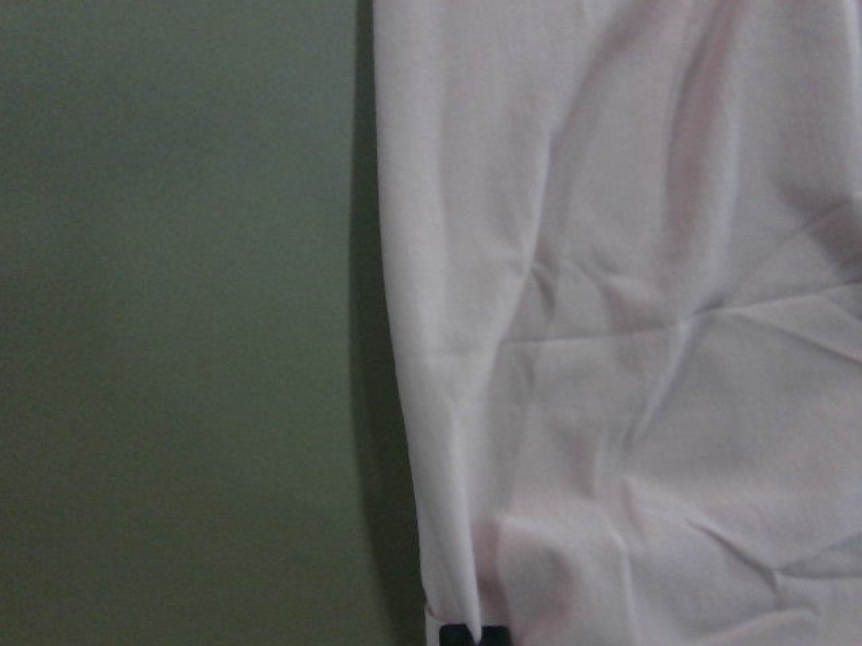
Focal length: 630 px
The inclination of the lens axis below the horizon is 79°.
